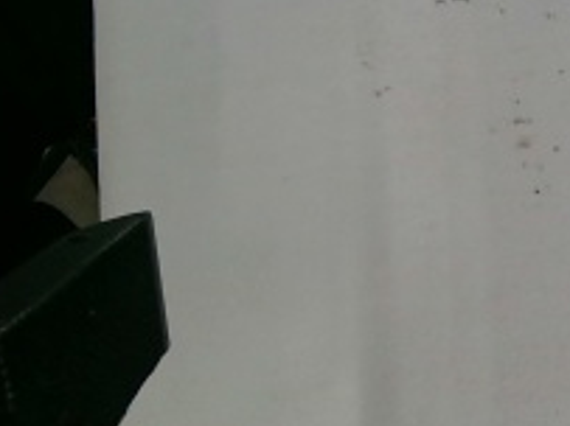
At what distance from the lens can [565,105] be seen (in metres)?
0.26

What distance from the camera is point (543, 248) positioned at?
0.823ft

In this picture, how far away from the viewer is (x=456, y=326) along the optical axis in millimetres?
251

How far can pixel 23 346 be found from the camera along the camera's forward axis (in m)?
0.07

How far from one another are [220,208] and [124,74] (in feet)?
0.23

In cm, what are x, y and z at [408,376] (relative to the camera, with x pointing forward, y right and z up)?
(25.1, 5.2, -6.9)

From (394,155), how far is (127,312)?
0.19 meters

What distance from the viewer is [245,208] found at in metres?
0.26

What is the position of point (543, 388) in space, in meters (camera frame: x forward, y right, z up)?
(0.245, 0.109, -0.075)

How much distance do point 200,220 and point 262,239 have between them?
2.7cm

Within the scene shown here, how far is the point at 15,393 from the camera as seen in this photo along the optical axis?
6.9cm

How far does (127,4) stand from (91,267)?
224 mm

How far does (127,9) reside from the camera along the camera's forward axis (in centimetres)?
27.8

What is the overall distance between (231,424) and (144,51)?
161 mm

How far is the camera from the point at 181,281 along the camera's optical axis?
0.26 metres

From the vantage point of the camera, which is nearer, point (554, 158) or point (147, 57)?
point (554, 158)

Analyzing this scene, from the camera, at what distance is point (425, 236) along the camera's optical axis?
0.26 meters

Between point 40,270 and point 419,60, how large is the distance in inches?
8.53

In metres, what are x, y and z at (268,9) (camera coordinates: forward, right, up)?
(0.273, -0.006, 0.090)
